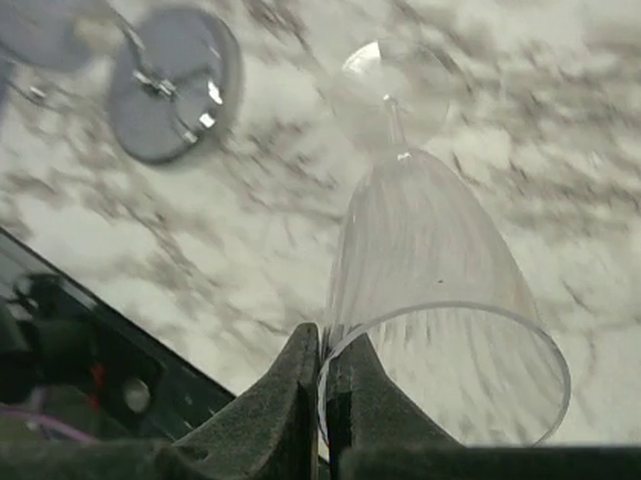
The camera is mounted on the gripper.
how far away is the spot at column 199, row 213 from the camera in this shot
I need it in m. 0.531
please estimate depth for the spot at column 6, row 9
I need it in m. 0.318
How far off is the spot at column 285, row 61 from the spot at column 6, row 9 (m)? 0.222
